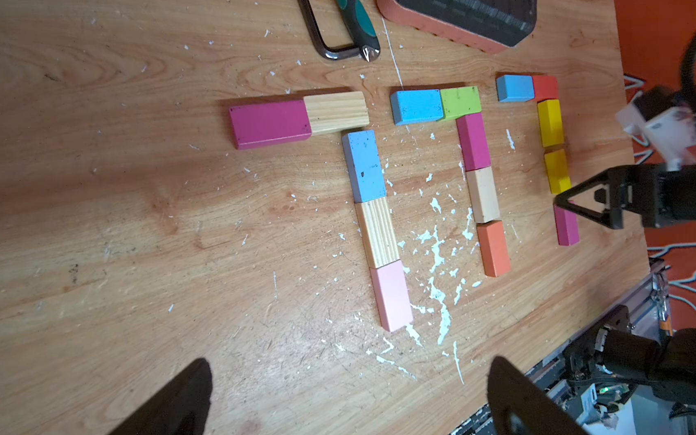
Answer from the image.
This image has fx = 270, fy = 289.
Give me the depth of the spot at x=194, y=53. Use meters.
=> 0.208 meters
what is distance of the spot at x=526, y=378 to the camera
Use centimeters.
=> 8.3 centimeters
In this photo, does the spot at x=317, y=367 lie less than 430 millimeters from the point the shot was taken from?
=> yes
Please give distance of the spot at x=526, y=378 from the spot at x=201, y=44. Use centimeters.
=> 26.9 centimeters
